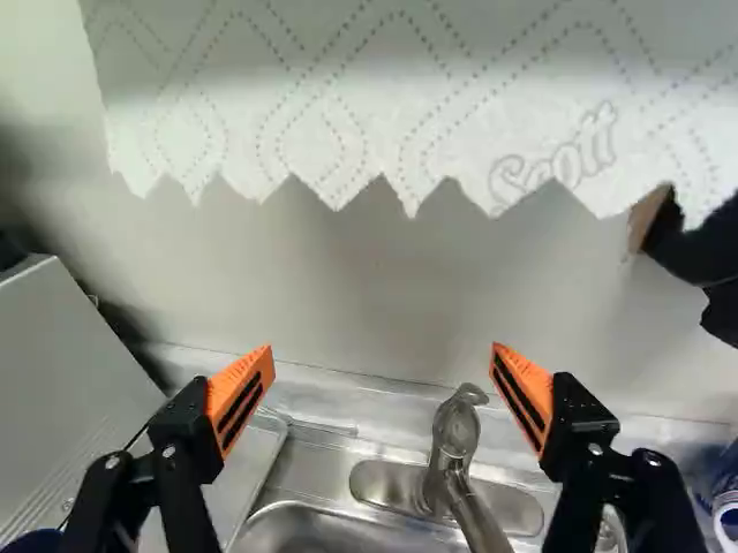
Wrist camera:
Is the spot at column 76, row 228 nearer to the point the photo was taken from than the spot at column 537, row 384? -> no
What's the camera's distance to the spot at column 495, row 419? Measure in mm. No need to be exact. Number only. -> 391
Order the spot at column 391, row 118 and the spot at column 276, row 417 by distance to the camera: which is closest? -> spot at column 391, row 118
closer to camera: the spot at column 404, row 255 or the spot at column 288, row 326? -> spot at column 404, row 255
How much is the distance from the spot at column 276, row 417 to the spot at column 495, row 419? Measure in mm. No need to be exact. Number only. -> 342
